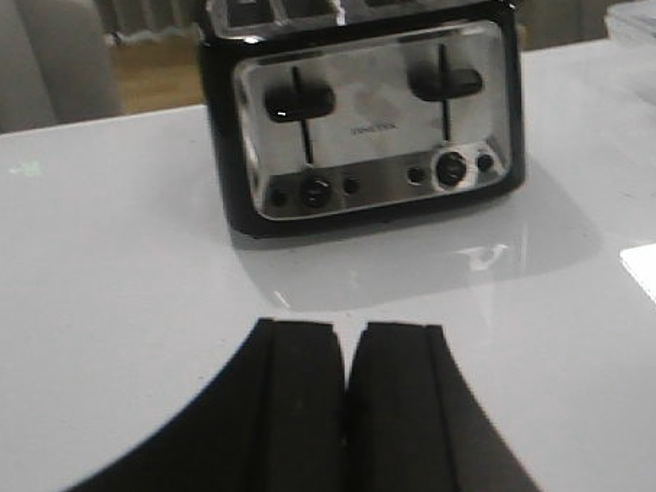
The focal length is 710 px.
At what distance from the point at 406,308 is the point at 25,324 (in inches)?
11.38

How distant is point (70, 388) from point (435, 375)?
0.435 m

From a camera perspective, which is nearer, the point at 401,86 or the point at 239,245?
the point at 401,86

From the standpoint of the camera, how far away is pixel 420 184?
0.587 metres

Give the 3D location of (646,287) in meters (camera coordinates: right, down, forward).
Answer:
(0.227, 0.029, 0.504)

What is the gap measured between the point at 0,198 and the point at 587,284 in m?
0.584

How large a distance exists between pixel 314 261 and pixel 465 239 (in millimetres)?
126

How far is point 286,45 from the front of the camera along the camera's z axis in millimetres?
523

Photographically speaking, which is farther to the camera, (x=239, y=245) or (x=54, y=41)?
(x=54, y=41)

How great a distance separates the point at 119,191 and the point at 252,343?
25.94 inches

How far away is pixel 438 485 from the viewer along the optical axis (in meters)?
0.079

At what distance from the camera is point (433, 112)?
0.565 meters

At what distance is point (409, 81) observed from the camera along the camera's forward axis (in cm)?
54.9

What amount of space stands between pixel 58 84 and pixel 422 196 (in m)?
1.252

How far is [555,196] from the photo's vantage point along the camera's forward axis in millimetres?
626

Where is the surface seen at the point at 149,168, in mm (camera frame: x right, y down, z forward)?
(-192, -84, 772)

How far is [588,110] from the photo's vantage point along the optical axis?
77.2 centimetres

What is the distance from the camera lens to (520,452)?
39.6cm

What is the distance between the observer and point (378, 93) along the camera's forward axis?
0.550 meters

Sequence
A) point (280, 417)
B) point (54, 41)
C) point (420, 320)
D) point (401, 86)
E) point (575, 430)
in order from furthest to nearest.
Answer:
point (54, 41)
point (401, 86)
point (420, 320)
point (575, 430)
point (280, 417)

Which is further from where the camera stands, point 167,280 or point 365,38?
point 167,280

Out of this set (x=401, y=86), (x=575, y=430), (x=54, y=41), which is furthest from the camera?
(x=54, y=41)

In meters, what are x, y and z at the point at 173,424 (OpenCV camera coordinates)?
(-0.018, 0.021, 0.086)
